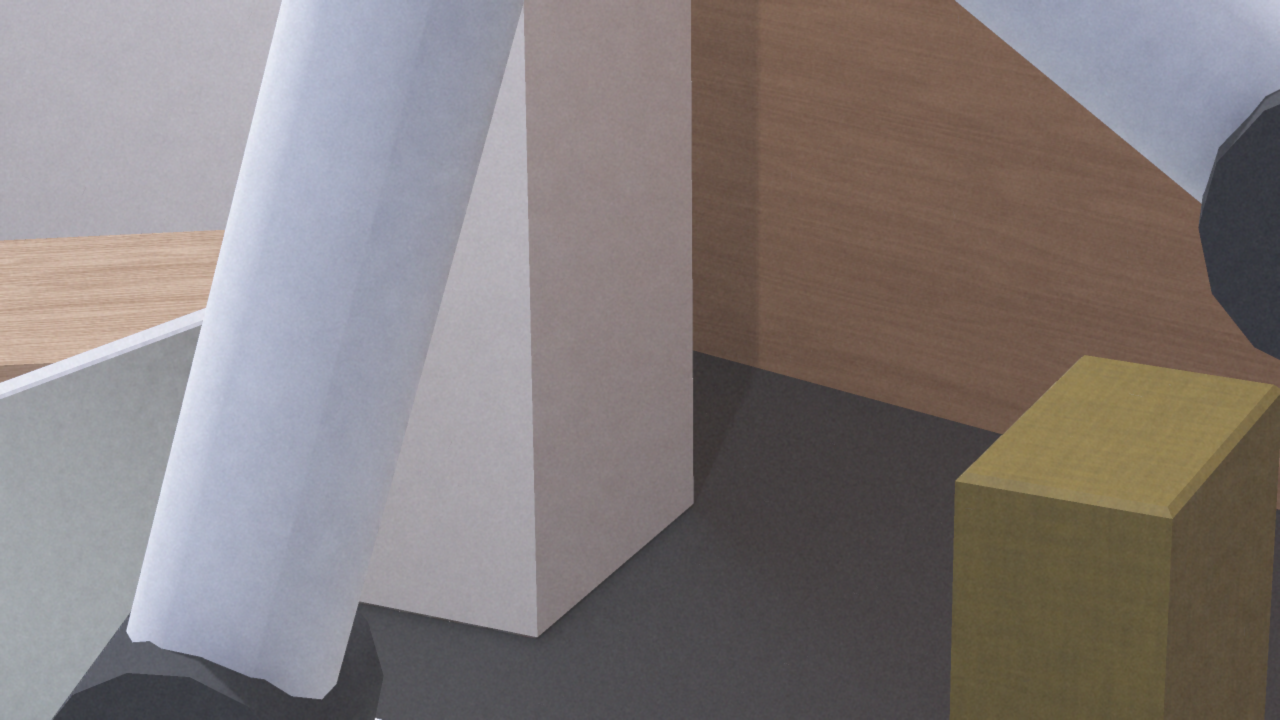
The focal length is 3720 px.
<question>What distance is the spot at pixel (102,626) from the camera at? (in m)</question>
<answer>1.28</answer>
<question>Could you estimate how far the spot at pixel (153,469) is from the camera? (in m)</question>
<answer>1.27</answer>
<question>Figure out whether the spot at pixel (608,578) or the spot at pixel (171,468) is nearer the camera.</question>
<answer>spot at pixel (171,468)</answer>
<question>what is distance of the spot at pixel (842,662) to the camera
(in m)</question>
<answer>3.28</answer>
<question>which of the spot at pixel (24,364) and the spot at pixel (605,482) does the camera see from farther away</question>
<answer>spot at pixel (605,482)</answer>
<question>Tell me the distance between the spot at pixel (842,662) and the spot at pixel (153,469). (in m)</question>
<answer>2.05</answer>
